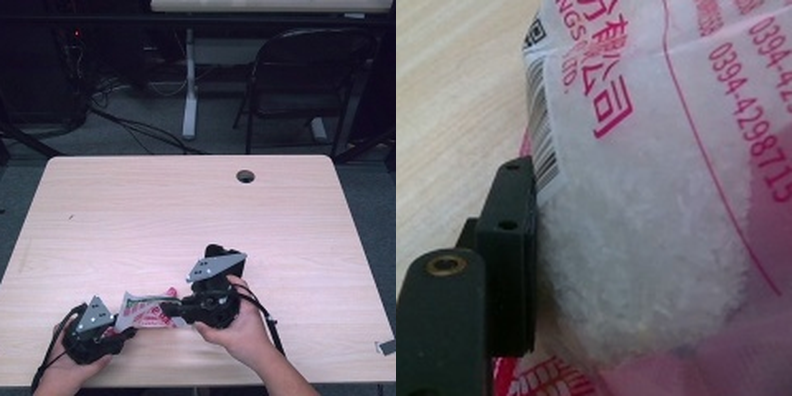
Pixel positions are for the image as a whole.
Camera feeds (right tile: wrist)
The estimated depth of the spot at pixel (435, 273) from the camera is 7.1 cm.
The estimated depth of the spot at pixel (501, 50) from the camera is 14.9 cm.
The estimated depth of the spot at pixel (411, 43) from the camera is 14.8 cm.
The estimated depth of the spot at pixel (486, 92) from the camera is 14.0 cm.
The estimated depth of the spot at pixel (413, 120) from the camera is 13.3 cm.
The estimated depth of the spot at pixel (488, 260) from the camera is 7.7 cm.
